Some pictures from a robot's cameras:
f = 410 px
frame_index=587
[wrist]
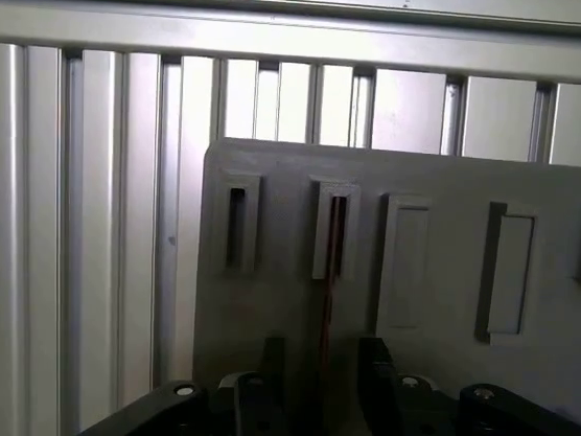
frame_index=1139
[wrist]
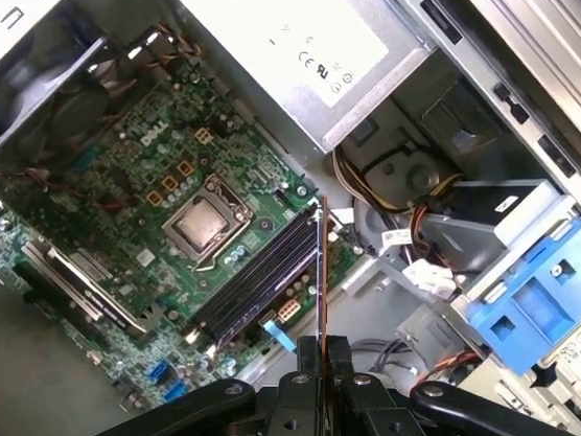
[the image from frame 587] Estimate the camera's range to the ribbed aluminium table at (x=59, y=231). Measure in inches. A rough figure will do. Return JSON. {"result_in": 7}
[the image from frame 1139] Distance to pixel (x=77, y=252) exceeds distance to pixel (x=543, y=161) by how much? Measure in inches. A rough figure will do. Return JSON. {"result_in": 3}
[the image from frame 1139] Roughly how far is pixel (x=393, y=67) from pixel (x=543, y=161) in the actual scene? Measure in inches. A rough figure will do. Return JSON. {"result_in": 4}
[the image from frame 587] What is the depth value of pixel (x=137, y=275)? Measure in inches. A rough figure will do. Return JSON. {"result_in": 7}
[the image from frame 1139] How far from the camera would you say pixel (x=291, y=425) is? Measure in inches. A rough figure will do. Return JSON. {"result_in": 4}
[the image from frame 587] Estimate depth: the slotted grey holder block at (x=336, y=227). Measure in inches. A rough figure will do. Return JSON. {"result_in": 6}
